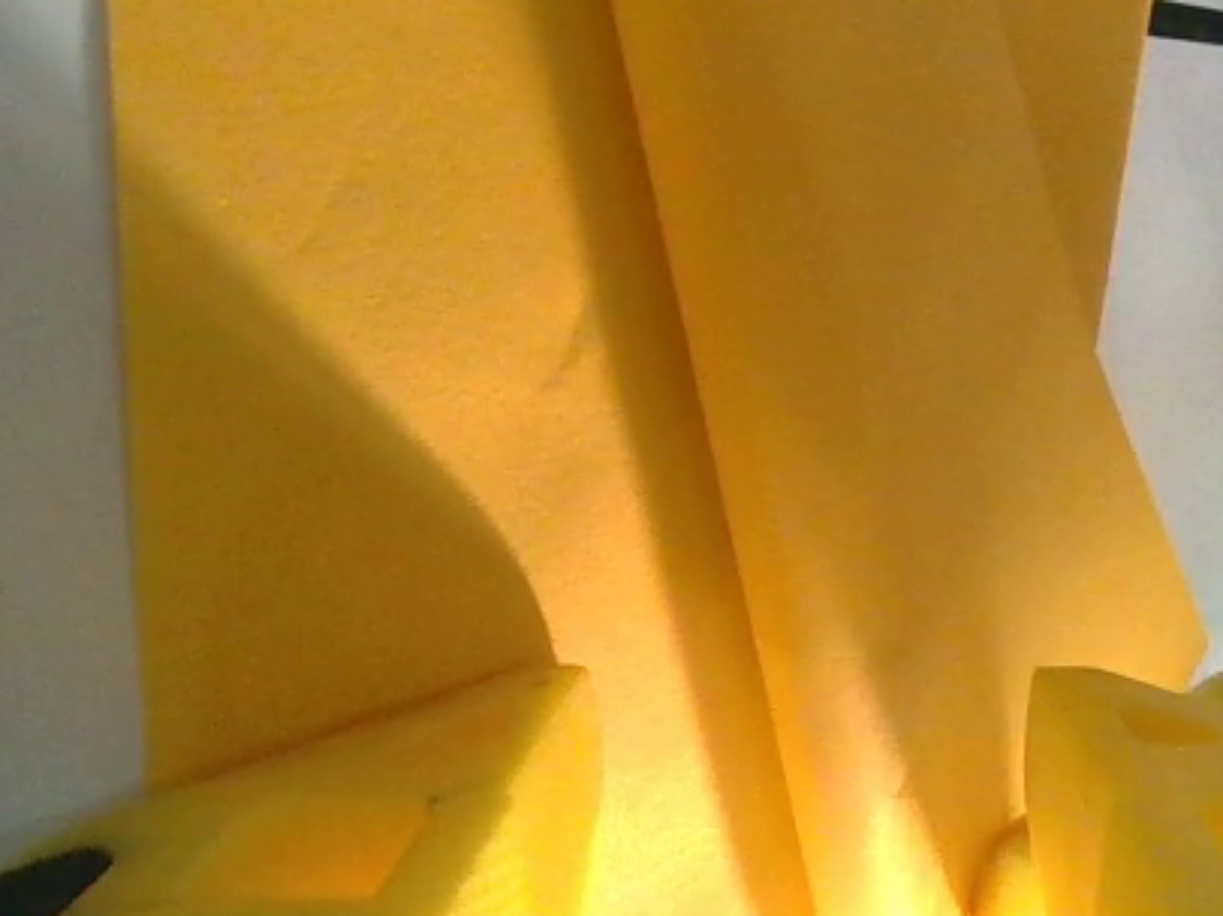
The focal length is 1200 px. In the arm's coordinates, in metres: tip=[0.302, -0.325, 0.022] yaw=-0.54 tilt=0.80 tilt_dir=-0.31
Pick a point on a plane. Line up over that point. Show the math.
Plane: pixel (823, 311)
Where the gripper would land: (745, 683)
Offset right in the picture ≈ 0.004 m
Offset up in the picture ≈ 0.032 m
Picture right, in the arm's axes = (cos(yaw), sin(yaw)) = (cos(-0.54), sin(-0.54)) = (0.858, -0.514)
Picture up, in the arm's axes = (-sin(yaw), cos(yaw)) = (0.514, 0.858)
Move = offset right × picture right + offset up × picture up = 0.004 × (0.858, -0.514) + 0.032 × (0.514, 0.858) = (0.020, 0.025) m
Target = tip + move = (0.302, -0.325) + (0.020, 0.025) = (0.322, -0.300) m
Length of the move = √(0.020² + 0.025²) = 0.032 m
Lined up already (within 0.02 m)? 0.032 ≥ 0.02, so no
